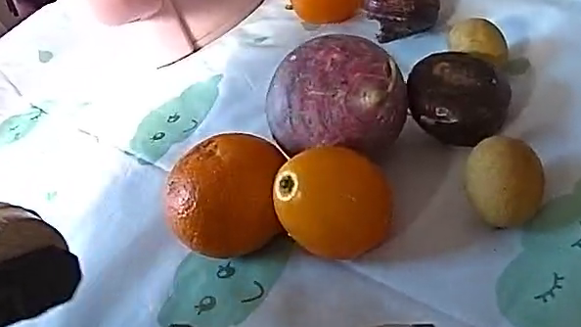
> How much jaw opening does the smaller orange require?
~3.7 cm
